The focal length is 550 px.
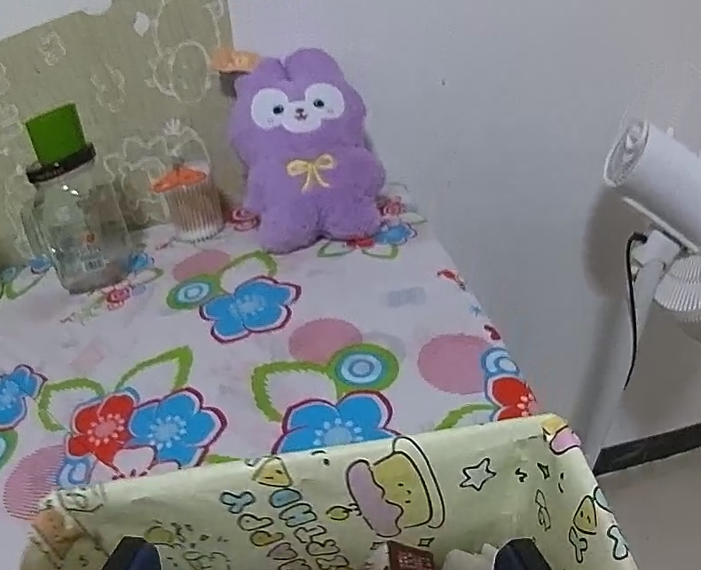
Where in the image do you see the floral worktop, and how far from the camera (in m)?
[171,347], 0.411 m

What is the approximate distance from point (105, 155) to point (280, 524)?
0.543m

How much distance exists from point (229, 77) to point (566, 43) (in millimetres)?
405

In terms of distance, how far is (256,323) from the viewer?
42.5 centimetres

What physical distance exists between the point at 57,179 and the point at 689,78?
2.616ft

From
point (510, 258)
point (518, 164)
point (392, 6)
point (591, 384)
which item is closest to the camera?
point (392, 6)

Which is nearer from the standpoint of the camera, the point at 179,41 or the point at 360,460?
the point at 360,460

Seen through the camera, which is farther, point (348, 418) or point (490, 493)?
point (348, 418)

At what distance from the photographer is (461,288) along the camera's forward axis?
0.441m

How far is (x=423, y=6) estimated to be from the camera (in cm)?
56.7

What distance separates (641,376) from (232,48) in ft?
2.959

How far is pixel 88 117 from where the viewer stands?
0.564m

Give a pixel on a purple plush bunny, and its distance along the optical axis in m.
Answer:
(308, 150), 0.507 m

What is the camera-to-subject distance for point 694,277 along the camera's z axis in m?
0.557

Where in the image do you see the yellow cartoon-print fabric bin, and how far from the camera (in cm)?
(330,496), 17.9 cm

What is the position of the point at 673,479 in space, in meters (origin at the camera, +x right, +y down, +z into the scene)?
(0.761, 0.409, 1.054)

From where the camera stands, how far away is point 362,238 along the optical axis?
531 millimetres

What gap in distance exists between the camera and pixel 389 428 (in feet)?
1.032

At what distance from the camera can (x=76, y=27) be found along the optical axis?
509 millimetres

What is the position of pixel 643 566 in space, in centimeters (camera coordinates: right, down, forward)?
(61.0, 53.3, 88.3)
